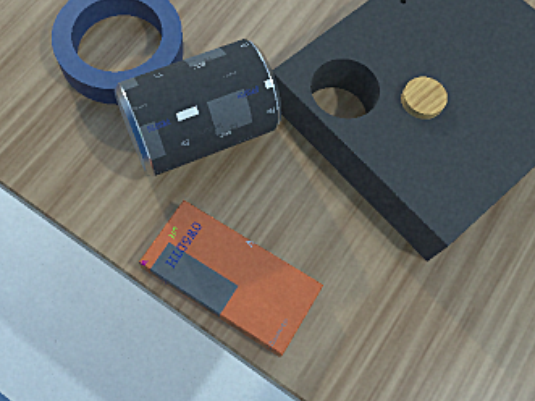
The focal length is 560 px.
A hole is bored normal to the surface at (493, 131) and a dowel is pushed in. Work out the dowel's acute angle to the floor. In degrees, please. 90°.
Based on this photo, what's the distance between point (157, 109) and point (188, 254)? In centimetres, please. 10.7 cm.
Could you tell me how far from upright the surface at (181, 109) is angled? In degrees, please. 65°.
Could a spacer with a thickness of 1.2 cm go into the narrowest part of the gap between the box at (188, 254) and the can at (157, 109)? Yes.
